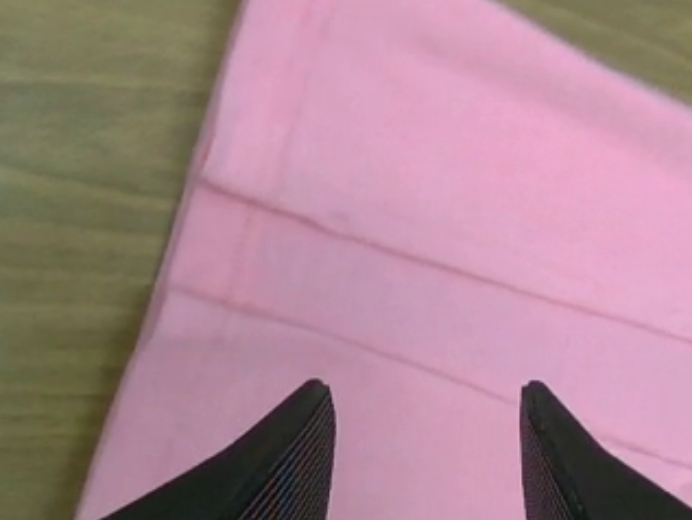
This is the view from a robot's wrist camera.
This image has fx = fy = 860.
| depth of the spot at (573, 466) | 9.9 centimetres |
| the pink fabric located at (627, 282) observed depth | 29.1 centimetres |
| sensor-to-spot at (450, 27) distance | 26.7 centimetres |
